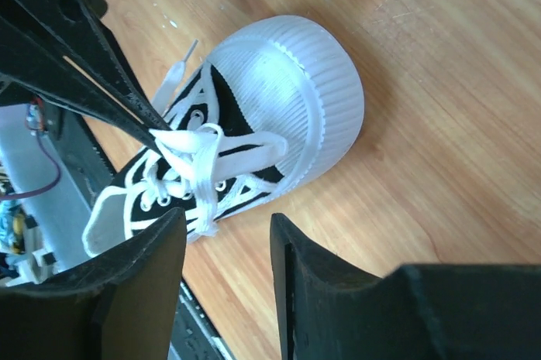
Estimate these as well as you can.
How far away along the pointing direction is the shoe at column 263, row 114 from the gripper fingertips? About 4.3 centimetres.
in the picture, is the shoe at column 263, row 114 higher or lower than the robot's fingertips Higher.
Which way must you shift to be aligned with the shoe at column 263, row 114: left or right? Right.
